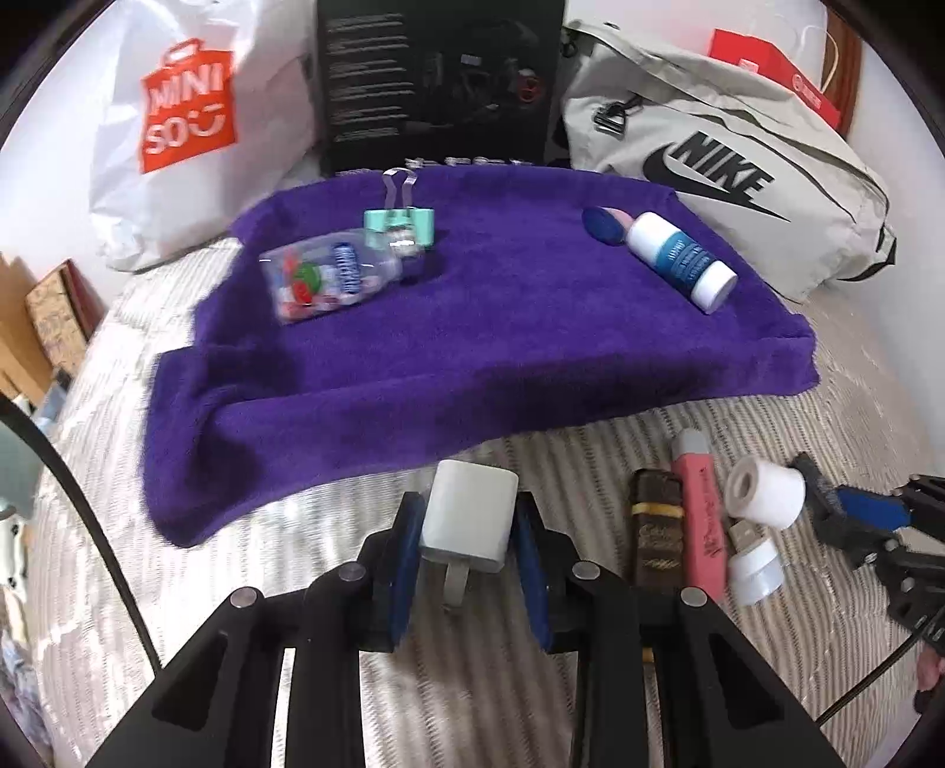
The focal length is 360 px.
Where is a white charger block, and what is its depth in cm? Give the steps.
Position in the image: (467, 523)
Edges: (422, 528), (507, 544)
Span in the image = √((507 − 422)² + (544 − 528)²) = 86 px
Actual span ≈ 2.5 cm
Distance from the camera = focal length × actual span / span in the image = 360 × 2.5 / 86 = 10.5 cm
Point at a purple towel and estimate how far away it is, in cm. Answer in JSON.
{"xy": [530, 324], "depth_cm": 17.9}
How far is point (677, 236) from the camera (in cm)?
19.0
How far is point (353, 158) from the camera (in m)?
0.261
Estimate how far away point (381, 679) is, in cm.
9.4
